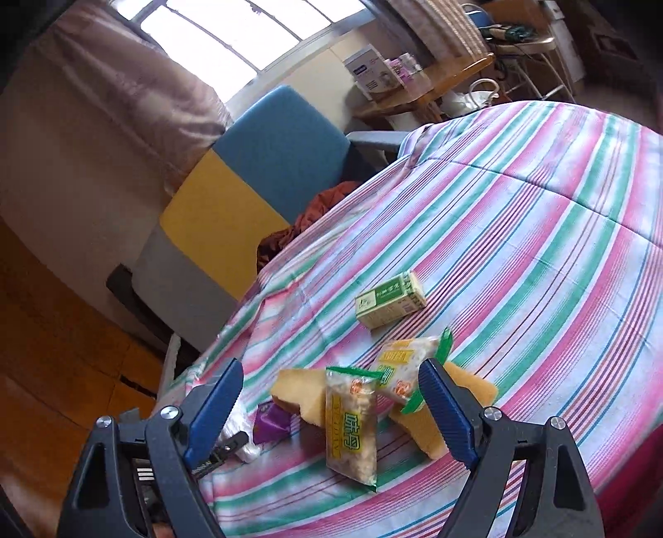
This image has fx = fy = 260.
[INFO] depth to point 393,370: 174 millimeters
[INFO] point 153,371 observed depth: 1224 millimeters
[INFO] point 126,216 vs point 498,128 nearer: point 498,128
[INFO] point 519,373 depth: 146 millimeters
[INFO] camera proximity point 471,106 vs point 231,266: point 471,106
